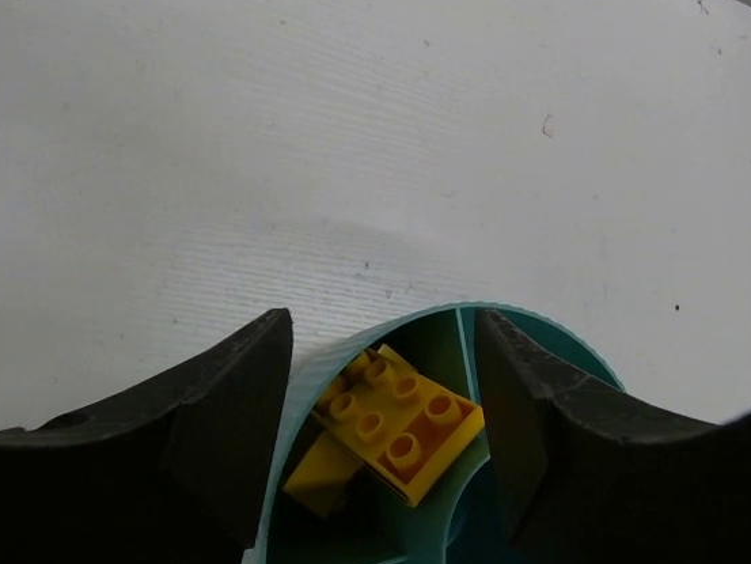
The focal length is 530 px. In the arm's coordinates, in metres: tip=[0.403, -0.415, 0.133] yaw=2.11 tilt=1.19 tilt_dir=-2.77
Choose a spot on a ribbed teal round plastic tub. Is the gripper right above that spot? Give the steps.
Ribbed teal round plastic tub: at (334, 553)
Spot straight below the gripper: (353, 331)
Error right in the picture: about 0.000 m
Error up in the picture: about -0.068 m
Picture right, in the arm's axes = (cos(yaw), sin(yaw)) = (cos(2.11), sin(2.11)) = (-0.513, 0.858)
Picture up, in the arm's axes = (-sin(yaw), cos(yaw)) = (-0.858, -0.513)
Move = error right * picture right + error up * picture up = 0.000 * (-0.513, 0.858) + (-0.068) * (-0.858, -0.513) = (0.058, 0.035) m
Goal = tip + move = (0.403, -0.415) + (0.058, 0.035) = (0.461, -0.380) m
Length of the move = sqrt(0.058^2 + 0.035^2) = 0.068 m
Lined up (within 0.02 m)? 0.068 >= 0.02, so no
